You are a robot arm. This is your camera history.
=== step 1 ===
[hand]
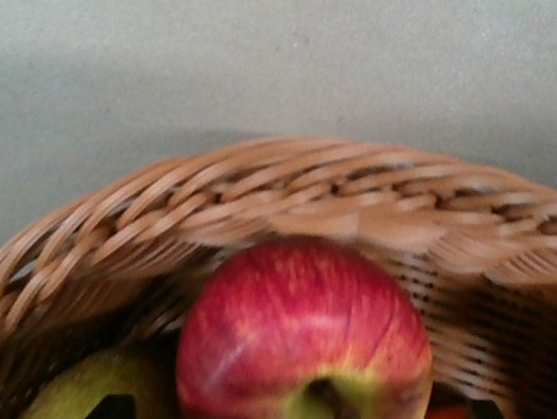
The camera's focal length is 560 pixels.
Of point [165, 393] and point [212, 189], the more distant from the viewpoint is point [165, 393].
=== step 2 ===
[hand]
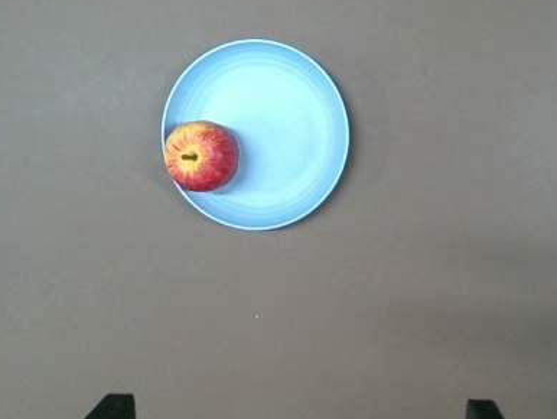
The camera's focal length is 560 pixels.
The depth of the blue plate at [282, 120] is 23.9 inches.
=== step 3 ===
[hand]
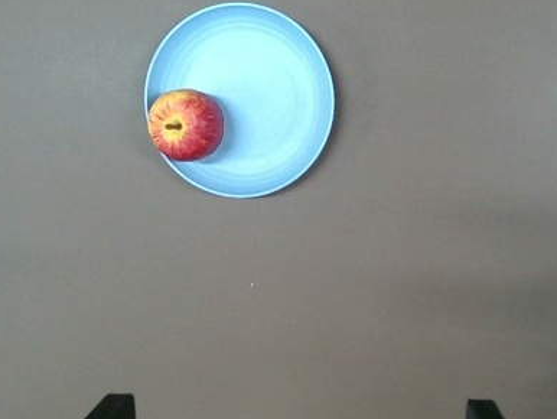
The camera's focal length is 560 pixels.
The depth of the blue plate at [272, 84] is 23.5 inches.
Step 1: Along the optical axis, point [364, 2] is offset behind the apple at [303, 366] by 2.0 inches.
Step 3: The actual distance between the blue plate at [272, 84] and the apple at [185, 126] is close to 4.1 inches.
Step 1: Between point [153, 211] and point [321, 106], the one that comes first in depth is point [153, 211].
